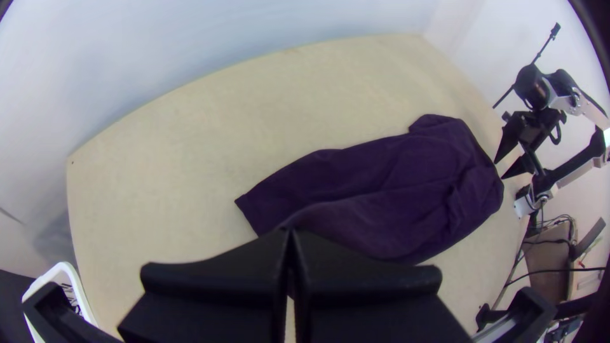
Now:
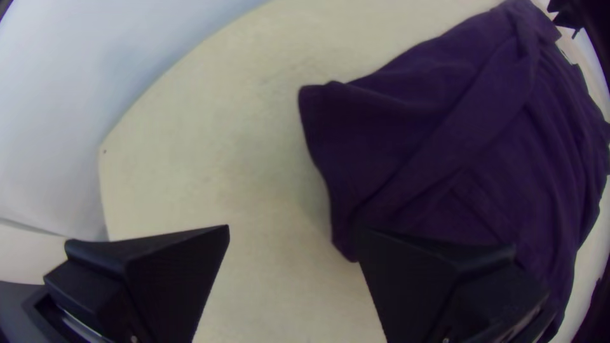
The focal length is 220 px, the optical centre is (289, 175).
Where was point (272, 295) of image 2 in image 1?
[158, 259]
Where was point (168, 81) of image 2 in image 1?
[122, 127]
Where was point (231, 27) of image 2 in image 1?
[166, 98]
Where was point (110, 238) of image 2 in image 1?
[70, 223]
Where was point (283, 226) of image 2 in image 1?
[167, 223]
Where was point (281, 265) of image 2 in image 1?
[164, 243]
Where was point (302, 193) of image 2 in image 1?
[178, 208]
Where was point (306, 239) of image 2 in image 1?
[176, 231]
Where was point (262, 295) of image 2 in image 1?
[154, 258]
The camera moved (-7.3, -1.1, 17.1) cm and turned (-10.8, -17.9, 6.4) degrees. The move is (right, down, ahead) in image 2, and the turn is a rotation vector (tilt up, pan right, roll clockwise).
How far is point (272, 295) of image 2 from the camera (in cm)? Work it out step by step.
Same point in image 1: (158, 259)
Lens distortion: too large to triangulate
Depth ≈ 15.0 cm
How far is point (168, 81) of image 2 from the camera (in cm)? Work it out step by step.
Same point in image 1: (122, 127)
Lens distortion: too large to triangulate
Depth ≈ 24.2 cm
